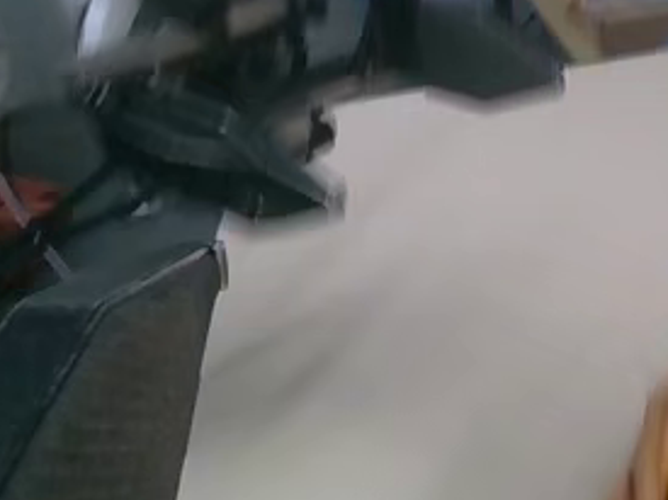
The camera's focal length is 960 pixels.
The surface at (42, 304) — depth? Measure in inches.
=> 3.2
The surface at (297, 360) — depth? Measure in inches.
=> 16.3
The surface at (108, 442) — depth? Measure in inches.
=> 3.0
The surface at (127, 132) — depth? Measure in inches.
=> 12.1
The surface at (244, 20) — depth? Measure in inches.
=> 11.7
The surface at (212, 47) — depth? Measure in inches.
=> 11.7
